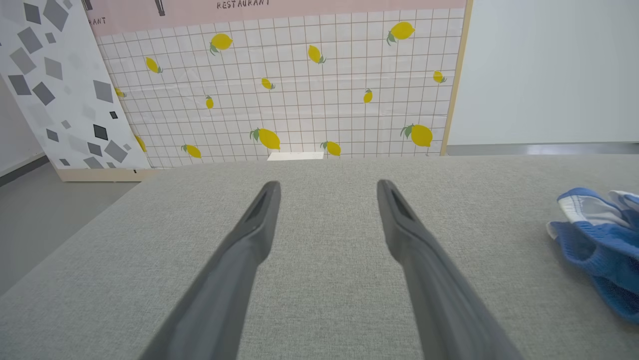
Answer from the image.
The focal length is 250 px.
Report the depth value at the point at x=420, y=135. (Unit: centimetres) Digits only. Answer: 92.9
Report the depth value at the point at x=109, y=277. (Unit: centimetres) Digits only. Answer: 25.7
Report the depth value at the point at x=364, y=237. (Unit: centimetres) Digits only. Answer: 27.1
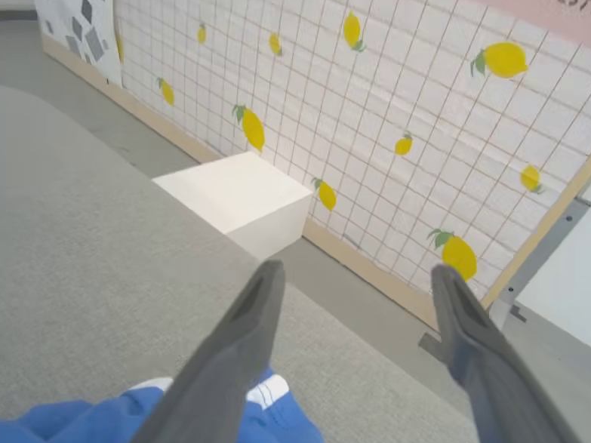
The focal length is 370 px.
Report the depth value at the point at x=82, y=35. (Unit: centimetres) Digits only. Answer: 135.0
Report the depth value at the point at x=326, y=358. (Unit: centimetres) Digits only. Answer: 30.8
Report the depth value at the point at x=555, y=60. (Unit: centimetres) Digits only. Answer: 51.4
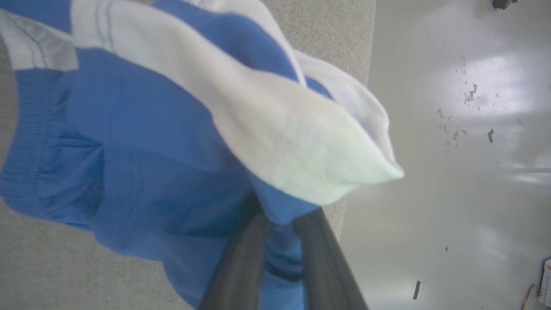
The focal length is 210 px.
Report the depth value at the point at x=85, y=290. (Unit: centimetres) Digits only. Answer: 13.1
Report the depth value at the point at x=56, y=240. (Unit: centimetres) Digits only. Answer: 12.0
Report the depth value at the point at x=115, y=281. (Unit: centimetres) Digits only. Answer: 14.2
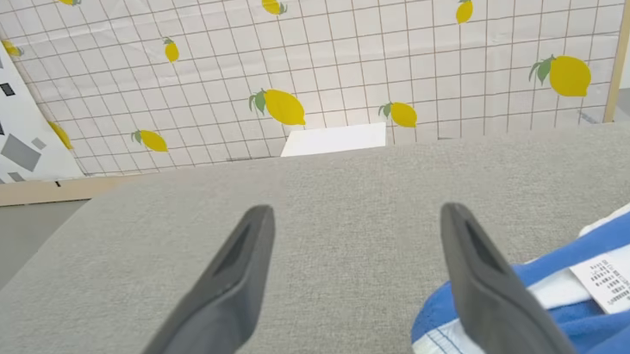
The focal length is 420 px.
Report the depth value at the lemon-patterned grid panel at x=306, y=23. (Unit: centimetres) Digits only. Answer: 84.3
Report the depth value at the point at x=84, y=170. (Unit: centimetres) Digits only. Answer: 113.6
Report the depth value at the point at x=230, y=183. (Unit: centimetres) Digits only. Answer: 41.8
